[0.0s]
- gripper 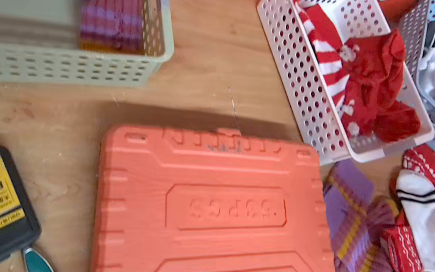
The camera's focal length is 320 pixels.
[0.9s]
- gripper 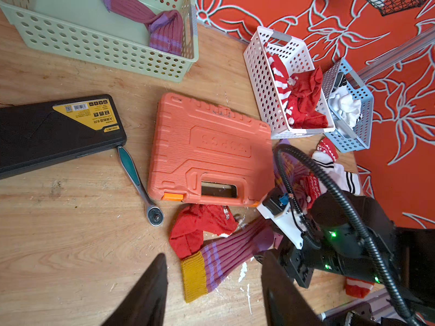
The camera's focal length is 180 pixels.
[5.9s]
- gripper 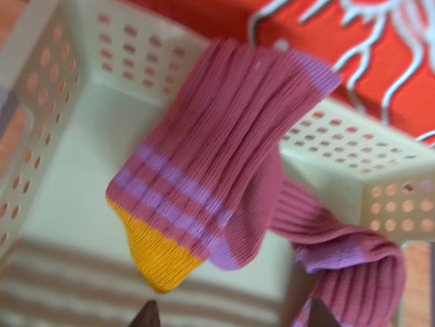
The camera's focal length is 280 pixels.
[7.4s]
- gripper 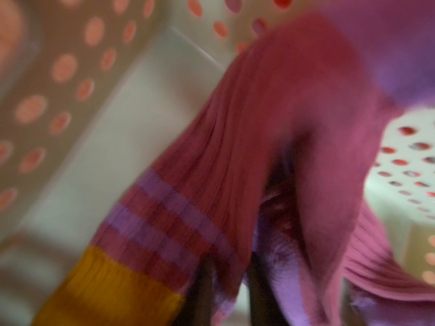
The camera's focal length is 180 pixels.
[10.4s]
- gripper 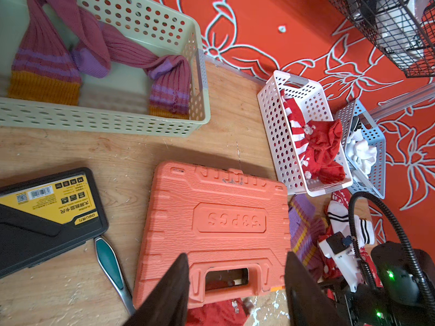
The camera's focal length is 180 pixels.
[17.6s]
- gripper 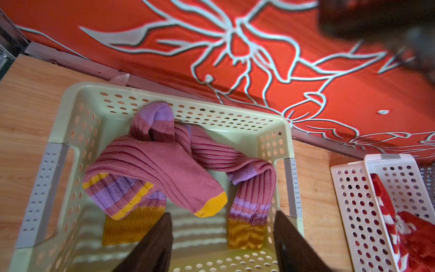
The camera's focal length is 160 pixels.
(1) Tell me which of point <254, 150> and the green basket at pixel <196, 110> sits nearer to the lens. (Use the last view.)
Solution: the green basket at pixel <196, 110>
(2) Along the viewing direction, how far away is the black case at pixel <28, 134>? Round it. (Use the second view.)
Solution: 25cm
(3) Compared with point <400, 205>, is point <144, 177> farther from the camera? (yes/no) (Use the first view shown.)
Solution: no
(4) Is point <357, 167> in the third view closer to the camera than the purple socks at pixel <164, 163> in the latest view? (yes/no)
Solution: no
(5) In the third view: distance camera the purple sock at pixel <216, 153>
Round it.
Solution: 16cm
